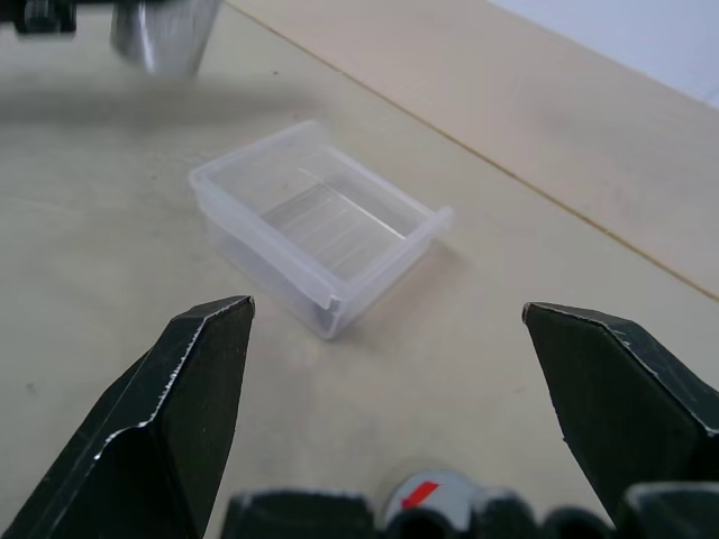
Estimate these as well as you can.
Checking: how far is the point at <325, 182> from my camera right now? 28.7 centimeters
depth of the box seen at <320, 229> 25.8 centimeters
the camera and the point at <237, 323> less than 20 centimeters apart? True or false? True
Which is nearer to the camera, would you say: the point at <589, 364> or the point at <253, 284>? The point at <589, 364>
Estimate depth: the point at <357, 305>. 22.5 centimeters
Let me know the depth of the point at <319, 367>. 20.7 centimeters
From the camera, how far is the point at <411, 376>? 21.2 centimeters
